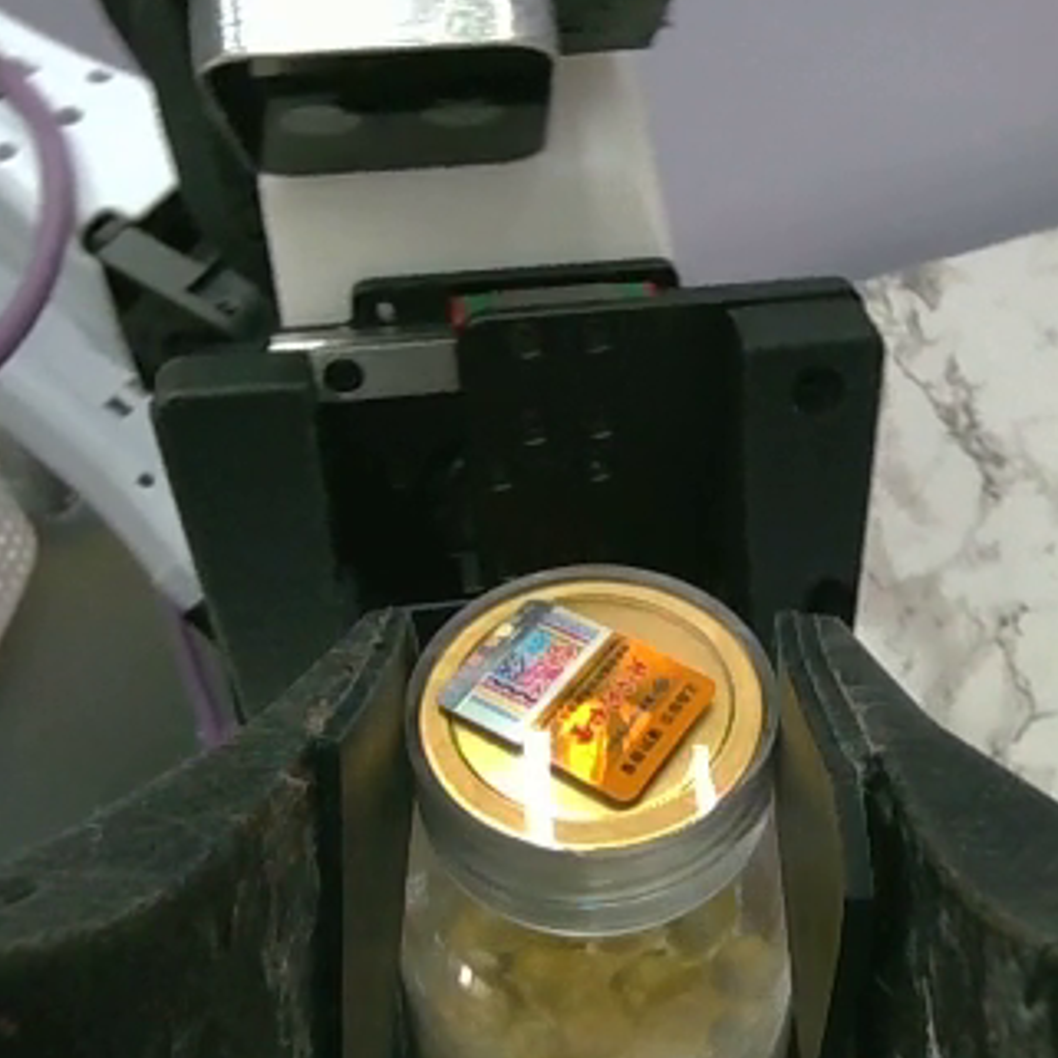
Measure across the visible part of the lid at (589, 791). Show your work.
True size ≈ 4.1 cm
Edge pixels: (589, 568), (589, 931)
Apparent size = 931 - 568 = 363 px
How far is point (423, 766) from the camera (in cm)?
12.0
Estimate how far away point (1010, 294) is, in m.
0.670
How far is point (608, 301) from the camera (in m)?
0.190
